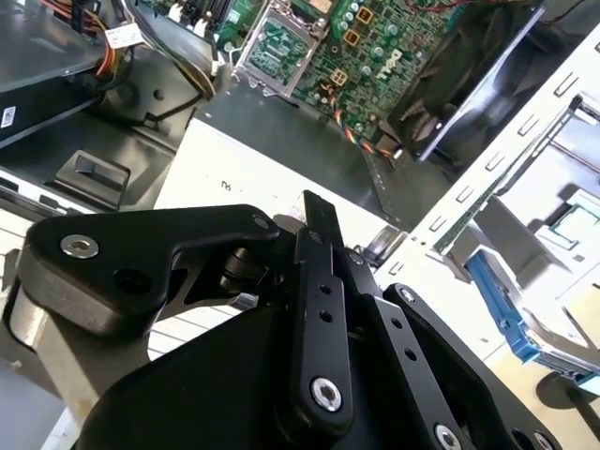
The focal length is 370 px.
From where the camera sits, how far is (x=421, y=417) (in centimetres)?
6.4

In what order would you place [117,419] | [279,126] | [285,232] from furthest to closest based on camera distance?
[279,126], [285,232], [117,419]

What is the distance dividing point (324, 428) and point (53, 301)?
0.052 meters

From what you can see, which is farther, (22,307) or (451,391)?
(451,391)

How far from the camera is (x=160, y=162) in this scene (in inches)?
13.65

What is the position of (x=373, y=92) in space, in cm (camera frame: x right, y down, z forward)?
(6.6, -11.7, 32.7)

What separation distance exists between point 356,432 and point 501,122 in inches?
7.09

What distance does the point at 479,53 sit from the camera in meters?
0.203

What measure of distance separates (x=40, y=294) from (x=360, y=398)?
63mm

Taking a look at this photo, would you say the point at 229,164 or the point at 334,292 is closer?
the point at 334,292

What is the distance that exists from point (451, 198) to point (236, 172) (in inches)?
4.77

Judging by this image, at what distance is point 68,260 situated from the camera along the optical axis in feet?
0.219

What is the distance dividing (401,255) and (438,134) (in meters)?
0.073

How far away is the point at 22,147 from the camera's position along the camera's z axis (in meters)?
0.256

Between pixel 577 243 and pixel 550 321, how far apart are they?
0.123 m

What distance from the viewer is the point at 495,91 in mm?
189

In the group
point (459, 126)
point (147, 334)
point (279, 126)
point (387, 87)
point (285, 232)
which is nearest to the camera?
point (147, 334)

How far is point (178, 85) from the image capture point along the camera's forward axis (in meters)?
0.334

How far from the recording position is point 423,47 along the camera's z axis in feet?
1.010

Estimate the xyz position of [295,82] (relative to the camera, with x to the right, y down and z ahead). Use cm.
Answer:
(-0.3, -11.5, 30.1)

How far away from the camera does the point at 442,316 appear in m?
0.485

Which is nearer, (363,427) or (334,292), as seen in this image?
(363,427)

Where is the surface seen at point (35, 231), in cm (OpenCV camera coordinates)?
(-4.9, 0.1, 6.8)
